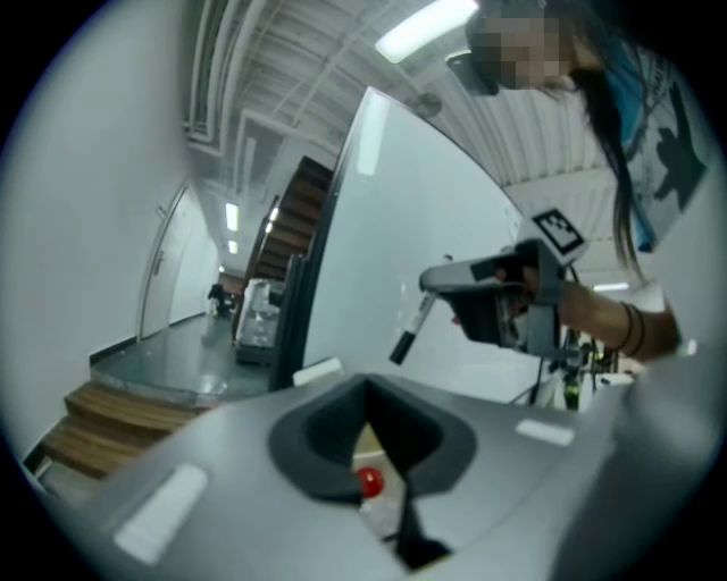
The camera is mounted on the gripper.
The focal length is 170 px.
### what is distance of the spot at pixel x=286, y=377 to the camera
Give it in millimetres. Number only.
193

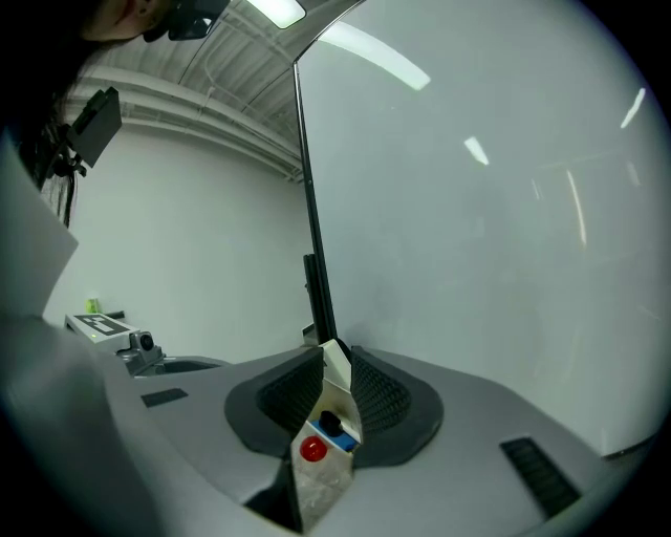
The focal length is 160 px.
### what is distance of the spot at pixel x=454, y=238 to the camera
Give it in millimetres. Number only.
110

